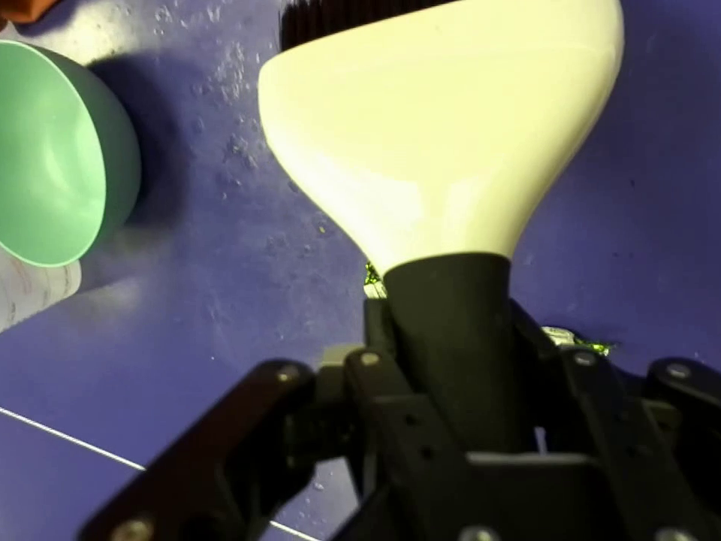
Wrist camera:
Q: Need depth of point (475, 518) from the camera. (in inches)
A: ~2.9 in
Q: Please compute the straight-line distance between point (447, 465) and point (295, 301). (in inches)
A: ~13.7 in
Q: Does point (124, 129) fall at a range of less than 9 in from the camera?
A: no
